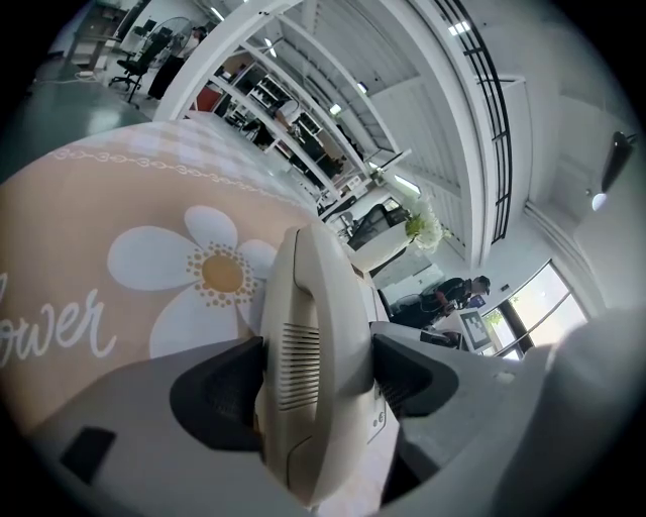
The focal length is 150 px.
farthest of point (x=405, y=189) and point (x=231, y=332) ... point (x=405, y=189)
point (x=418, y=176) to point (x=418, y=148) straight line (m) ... 0.6
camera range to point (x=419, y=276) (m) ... 3.1
